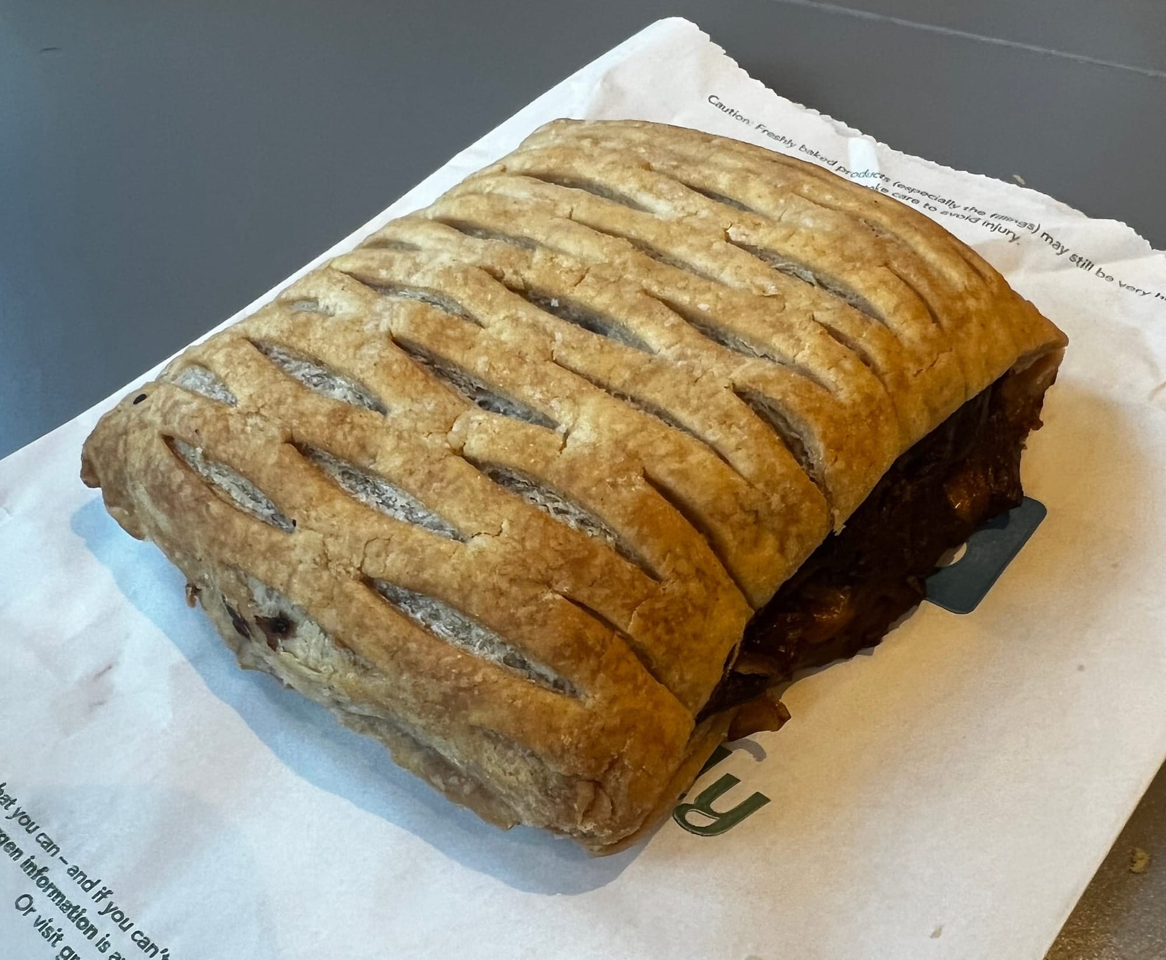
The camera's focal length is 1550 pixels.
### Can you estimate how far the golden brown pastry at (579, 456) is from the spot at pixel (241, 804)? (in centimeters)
approximately 6 centimeters

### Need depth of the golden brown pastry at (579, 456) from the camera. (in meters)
approximately 0.19 meters

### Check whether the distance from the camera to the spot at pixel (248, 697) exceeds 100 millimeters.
yep

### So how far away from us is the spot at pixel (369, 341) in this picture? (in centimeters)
approximately 20 centimeters

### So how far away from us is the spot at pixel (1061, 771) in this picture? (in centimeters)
approximately 20 centimeters

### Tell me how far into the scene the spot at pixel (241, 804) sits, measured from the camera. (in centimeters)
approximately 20 centimeters

